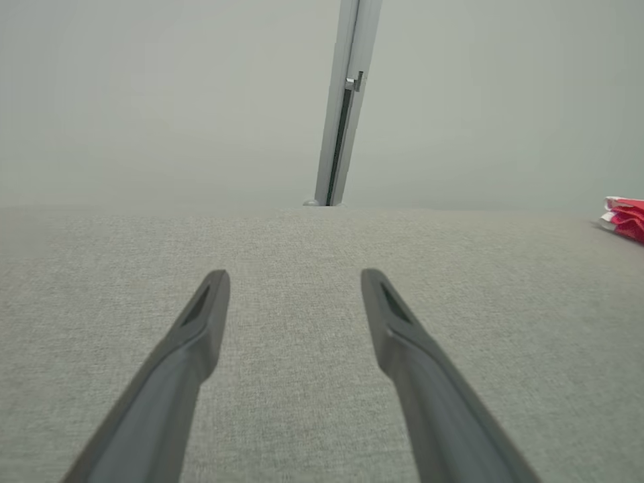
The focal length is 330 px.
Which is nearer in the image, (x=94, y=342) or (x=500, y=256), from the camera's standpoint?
(x=94, y=342)

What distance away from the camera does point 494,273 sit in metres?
0.309

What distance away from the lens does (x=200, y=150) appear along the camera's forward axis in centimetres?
62.7

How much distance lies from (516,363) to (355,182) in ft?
1.823

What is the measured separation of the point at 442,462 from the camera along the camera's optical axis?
54mm

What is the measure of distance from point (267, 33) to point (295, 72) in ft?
0.248

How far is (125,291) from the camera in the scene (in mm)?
220

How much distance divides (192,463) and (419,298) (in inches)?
7.42

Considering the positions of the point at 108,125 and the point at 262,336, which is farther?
the point at 108,125

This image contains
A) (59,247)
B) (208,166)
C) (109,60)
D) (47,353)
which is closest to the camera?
(47,353)

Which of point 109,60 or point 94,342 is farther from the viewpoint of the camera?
point 109,60

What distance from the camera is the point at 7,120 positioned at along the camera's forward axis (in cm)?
52.0

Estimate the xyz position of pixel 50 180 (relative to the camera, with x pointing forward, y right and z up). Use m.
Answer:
(0.587, -0.517, 0.117)

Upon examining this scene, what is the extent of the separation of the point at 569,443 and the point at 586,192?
898 mm

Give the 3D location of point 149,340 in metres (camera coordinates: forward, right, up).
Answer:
(0.187, -0.103, -0.059)

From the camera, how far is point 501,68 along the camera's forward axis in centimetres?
65.9

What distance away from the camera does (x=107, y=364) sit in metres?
0.169

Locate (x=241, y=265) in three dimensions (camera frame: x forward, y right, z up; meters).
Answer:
(0.263, -0.066, -0.020)

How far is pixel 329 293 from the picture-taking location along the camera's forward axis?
0.248 m

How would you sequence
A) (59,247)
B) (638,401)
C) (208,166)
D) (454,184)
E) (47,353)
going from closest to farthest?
(47,353) → (638,401) → (59,247) → (208,166) → (454,184)

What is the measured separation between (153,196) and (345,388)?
61.5 cm

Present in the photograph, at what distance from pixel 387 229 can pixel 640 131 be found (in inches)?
32.88

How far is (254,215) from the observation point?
0.359 metres
